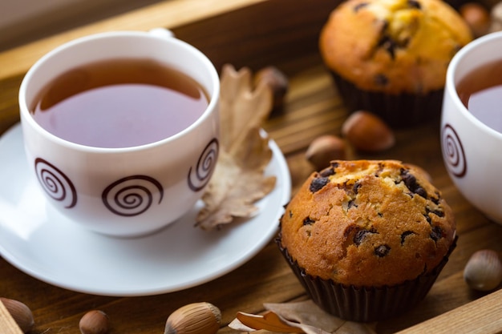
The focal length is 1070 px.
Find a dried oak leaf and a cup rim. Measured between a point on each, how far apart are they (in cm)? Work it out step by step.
Dried oak leaf: pixel (238, 152), depth ≈ 50.8 cm
Cup rim: pixel (126, 149), depth ≈ 42.3 cm
Offset in the image plane ≈ 4.3 cm
Depth offset = 50.8 − 42.3 = 8.5 cm
Distance = √(offset in the image plane² + depth offset²) = √(4.3² + 8.5²) = 9.5 cm
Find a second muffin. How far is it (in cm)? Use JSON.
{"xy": [366, 237], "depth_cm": 41.5}
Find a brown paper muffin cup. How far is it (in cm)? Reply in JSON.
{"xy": [365, 295], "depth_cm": 41.9}
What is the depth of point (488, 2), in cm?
59.0
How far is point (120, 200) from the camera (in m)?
0.437
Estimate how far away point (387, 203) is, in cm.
42.1
